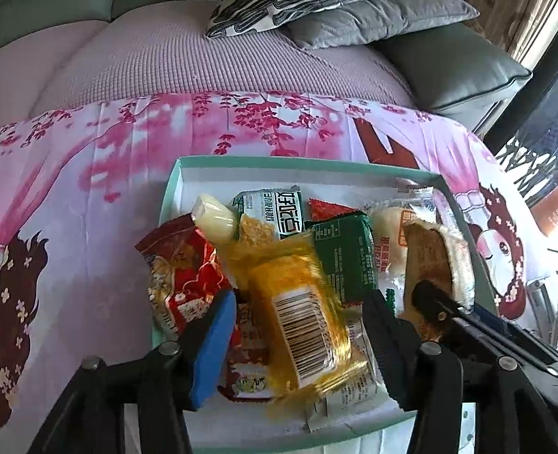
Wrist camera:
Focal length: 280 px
### From this vantage point, how far off is the surface at x=529, y=268? Measure in inches.
10.7 inches or so.

### If I'm looking through this camera, how far away is the surface at x=235, y=142? Measure in inches.
Roughly 11.0 inches.

### Looking at this photo, what's the depth of the surface at x=460, y=215? Measure in inches.
The camera is 10.0 inches from the surface at x=460, y=215.

### what is distance of the surface at x=286, y=236 to the camera
Measure in inches.
That's 8.0 inches.

### Guess how far the surface at x=355, y=292 is from the lens. Measure in inches.
The depth is 6.7 inches.

### How far is the surface at x=336, y=79 from where the picture was taken? Measure in inches.
Close to 15.8 inches.

### Estimate how far the surface at x=286, y=236 lies from the surface at x=235, y=142 in the physical scene. Measure in inches.
Somewhere around 5.3 inches.

